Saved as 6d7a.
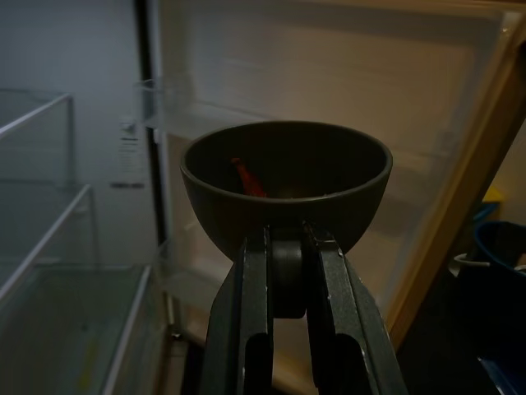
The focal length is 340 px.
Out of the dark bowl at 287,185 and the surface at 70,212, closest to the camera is the dark bowl at 287,185.
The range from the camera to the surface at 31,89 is 52.4 centimetres.
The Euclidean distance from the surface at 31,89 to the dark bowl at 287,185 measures 53.2 centimetres.
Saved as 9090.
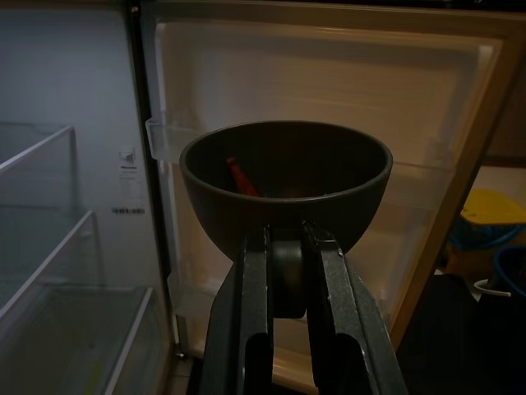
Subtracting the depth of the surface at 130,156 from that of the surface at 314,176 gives -40.4 centimetres.
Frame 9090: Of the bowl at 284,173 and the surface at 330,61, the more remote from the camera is the surface at 330,61.
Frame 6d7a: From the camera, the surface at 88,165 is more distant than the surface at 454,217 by 10.0 centimetres.
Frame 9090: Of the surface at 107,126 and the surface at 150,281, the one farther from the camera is the surface at 150,281.
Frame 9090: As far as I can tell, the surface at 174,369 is 84.4 centimetres from the camera.
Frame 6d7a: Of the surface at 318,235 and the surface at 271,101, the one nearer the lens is the surface at 318,235.
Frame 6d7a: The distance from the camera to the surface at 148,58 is 51.8 centimetres.
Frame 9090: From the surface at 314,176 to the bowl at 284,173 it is 1.7 centimetres.
